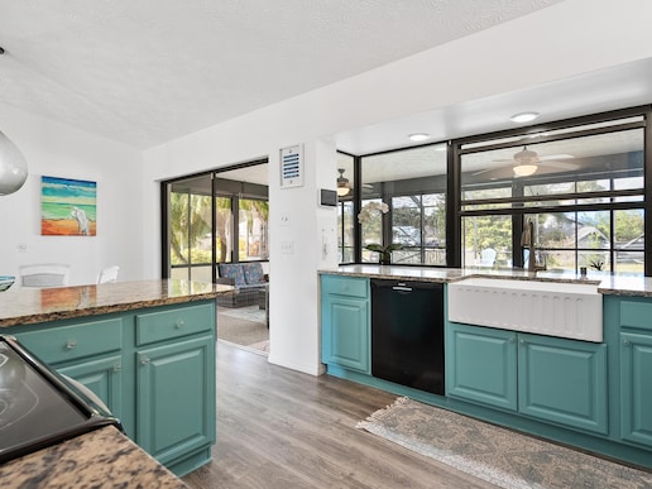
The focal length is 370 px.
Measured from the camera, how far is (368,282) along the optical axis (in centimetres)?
295

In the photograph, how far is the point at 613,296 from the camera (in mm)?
1896

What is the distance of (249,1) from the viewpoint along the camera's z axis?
7.14 feet

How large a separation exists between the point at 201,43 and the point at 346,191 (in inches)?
73.9

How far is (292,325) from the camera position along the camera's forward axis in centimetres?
341

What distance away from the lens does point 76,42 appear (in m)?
2.82

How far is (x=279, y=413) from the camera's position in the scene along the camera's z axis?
253cm

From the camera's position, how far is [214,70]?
3009 millimetres

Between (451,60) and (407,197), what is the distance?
4.72 ft

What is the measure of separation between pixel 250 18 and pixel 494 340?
250 cm

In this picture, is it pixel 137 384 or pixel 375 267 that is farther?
pixel 375 267

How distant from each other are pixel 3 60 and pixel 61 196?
167 cm

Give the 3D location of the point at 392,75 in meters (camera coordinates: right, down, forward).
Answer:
(0.49, -1.25, 2.71)

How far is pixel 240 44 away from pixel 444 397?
282cm

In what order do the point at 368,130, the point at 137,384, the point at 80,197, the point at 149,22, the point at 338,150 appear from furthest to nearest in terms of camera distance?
1. the point at 80,197
2. the point at 338,150
3. the point at 368,130
4. the point at 149,22
5. the point at 137,384

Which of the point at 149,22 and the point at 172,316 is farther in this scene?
the point at 149,22

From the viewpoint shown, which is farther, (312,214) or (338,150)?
(338,150)

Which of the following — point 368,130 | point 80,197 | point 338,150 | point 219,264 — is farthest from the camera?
point 219,264

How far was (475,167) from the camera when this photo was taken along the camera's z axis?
10.3 feet

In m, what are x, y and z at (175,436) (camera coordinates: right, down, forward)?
(-0.71, 0.91, 1.84)

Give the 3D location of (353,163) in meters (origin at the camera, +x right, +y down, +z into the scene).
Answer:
(0.30, -0.87, 4.01)

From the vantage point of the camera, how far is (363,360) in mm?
2968

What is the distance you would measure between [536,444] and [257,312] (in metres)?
4.50
